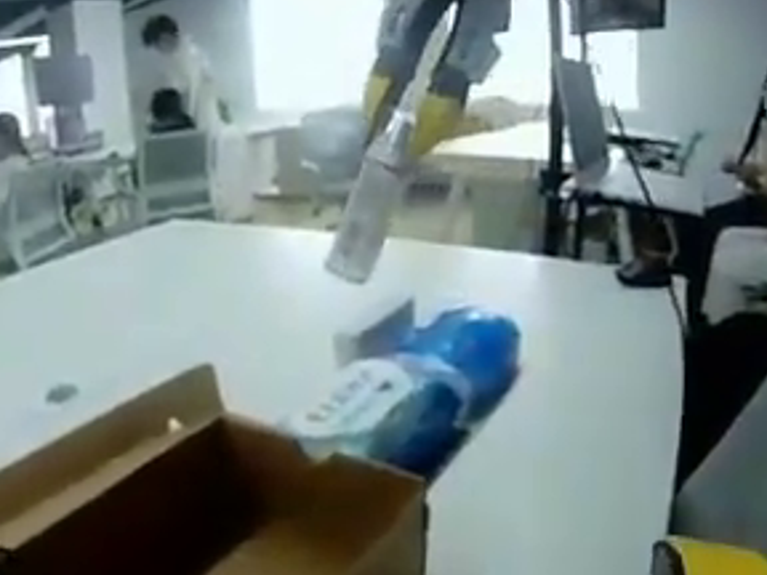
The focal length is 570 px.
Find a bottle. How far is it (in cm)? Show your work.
Position in the image: (379, 190)
Edges: (345, 279), (405, 114)
Span in the image = √((405 - 345)² + (279 - 114)²) = 176 px
True span ≈ 11.9 cm
Depth = focal length × true span / span in the image = 570 × 11.9 / 176 = 38.5 cm
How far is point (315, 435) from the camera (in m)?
0.392
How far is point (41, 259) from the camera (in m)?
2.742
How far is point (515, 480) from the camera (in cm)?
41.4
